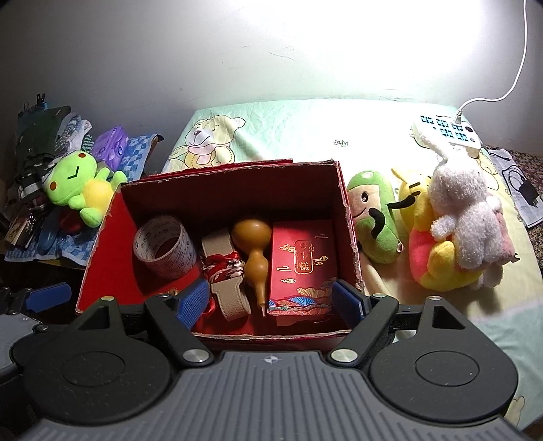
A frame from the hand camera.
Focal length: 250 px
**Is the surface at x=111, y=73 located more distant from the camera compared to the surface at x=192, y=275? Reply YES or NO.**
YES.

**Is the surface at x=66, y=229 located more distant from the camera compared to the surface at x=468, y=233? Reply YES or NO.**
YES.

**Is the surface at x=246, y=98 located more distant from the camera compared to the surface at x=372, y=196? Reply YES or NO.**
YES.

**In this picture, how far from the camera is the surface at x=137, y=132, in inches?**
I'd say 28 inches.

**Measure how far the surface at x=192, y=275 and the surface at x=372, y=196 are from each other. (Unit: inches)**
Roughly 11 inches in a straight line.

**how far the surface at x=137, y=132 from the surface at x=246, y=98
(Unit: inches)**
Estimated: 15 inches.

